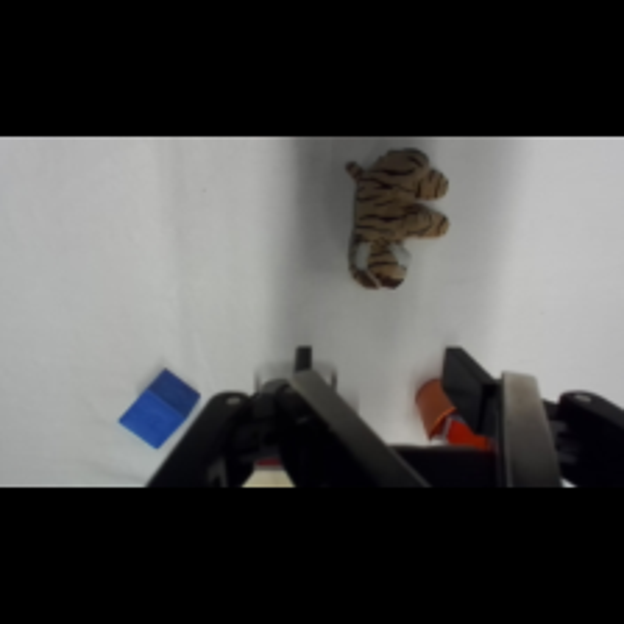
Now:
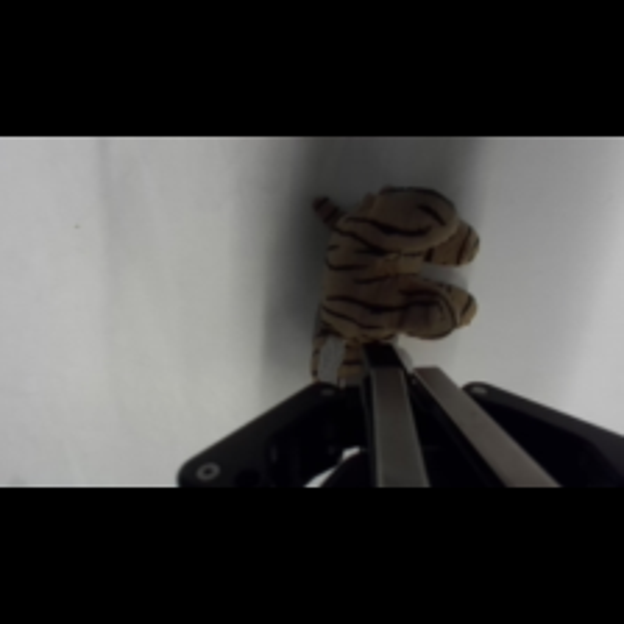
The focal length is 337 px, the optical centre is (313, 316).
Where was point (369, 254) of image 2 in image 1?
[382, 189]
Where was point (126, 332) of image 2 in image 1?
[233, 256]
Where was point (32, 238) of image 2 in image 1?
[178, 199]
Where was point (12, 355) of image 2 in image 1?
[164, 274]
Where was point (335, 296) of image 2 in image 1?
[363, 216]
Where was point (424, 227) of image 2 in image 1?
[411, 168]
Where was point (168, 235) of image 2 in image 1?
[259, 192]
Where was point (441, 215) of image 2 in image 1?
[420, 162]
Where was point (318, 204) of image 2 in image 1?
[349, 167]
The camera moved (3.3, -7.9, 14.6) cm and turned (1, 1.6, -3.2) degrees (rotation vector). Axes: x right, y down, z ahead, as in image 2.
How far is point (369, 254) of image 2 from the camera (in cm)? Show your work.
In image 1: (382, 189)
Lens distortion: small
Without the rotation = (382, 189) rotated by (-1, -1.6, 3.2) degrees = (379, 200)
Parallax in y = 200 - 254 = -54 px
Pixels from centre = 200 - 316 = -116 px
Depth = (focal length · move down - pixels from centre · move ahead) / parallax = (337 · (-7.9) - (-116) · 14.6) / (-54) = (-2662.3 - (-1693.6)) / (-54) = -968.7 / (-54) = 17.9 cm
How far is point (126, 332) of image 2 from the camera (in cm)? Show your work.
In image 1: (233, 256)
Lens distortion: small
Without the rotation = (233, 256) rotated by (-1, -1.6, 3.2) degrees = (227, 257)
Parallax in x = 227 - 126 = 101 px
Pixels from centre = 227 - 313 = -86 px
Depth = (focal length · move right - pixels from centre · move ahead) / parallax = (337 · 3.3 - (-86) · 14.6) / 101 = (1112.1 - (-1255.6)) / 101 = 2367.7 / 101 = 23.4 cm
